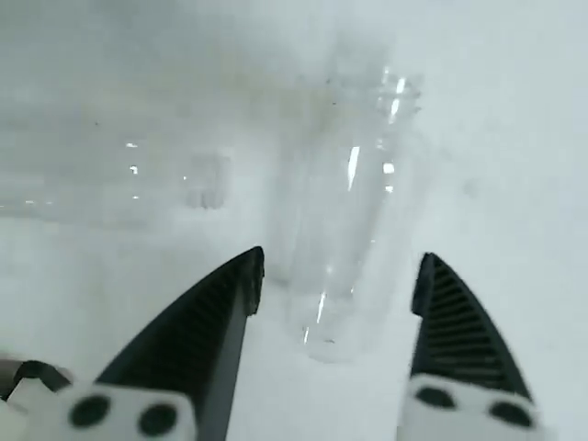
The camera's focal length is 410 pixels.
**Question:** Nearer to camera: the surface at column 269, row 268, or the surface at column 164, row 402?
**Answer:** The surface at column 164, row 402

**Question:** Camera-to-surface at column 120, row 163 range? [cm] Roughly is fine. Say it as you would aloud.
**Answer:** Sixteen centimetres

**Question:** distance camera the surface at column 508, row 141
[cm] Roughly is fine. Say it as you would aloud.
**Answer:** Fifteen centimetres

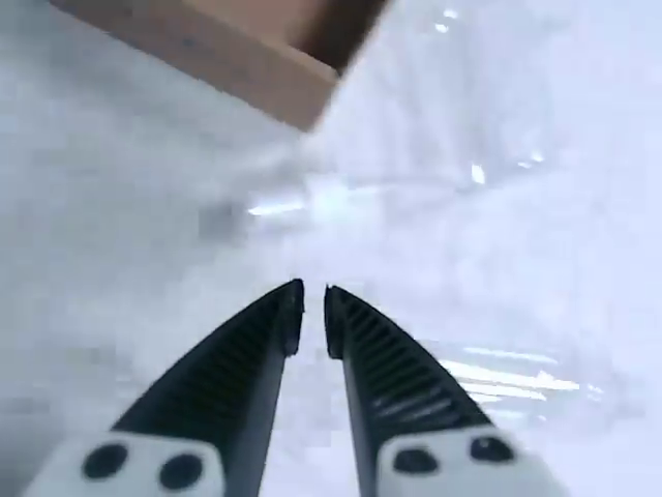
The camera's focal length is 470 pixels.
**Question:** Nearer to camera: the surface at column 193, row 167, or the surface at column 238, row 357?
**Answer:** The surface at column 238, row 357

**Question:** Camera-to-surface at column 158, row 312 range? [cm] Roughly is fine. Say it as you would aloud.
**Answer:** Nineteen centimetres

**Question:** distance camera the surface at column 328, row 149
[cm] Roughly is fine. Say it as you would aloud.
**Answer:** Twenty-one centimetres

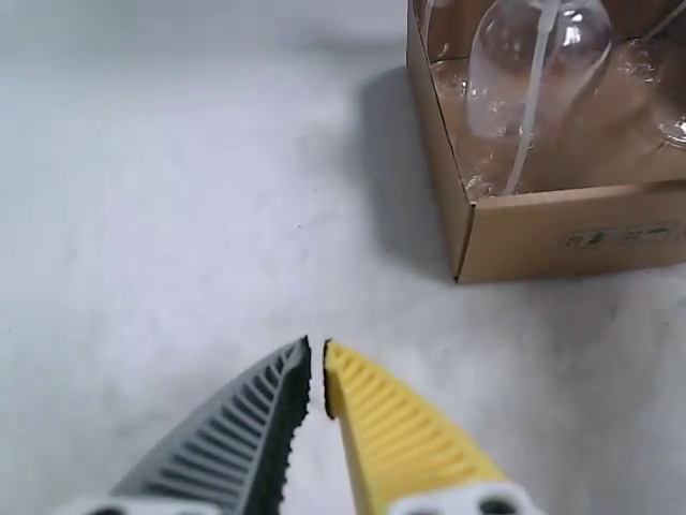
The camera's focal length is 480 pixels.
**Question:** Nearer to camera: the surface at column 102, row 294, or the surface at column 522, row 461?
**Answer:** The surface at column 522, row 461

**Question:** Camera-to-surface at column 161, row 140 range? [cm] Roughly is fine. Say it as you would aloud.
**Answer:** Twenty-eight centimetres

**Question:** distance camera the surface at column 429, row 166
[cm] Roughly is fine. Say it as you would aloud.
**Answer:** Twenty-five centimetres

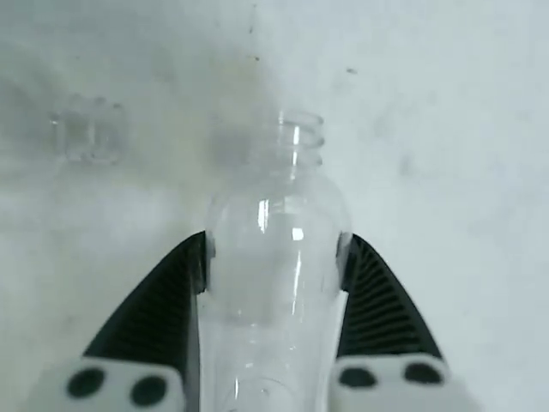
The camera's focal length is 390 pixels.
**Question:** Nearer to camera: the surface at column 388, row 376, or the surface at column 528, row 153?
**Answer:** The surface at column 388, row 376

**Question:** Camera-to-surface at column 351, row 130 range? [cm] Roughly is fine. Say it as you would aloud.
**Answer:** Thirteen centimetres

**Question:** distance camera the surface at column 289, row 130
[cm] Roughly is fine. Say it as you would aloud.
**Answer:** Thirteen centimetres

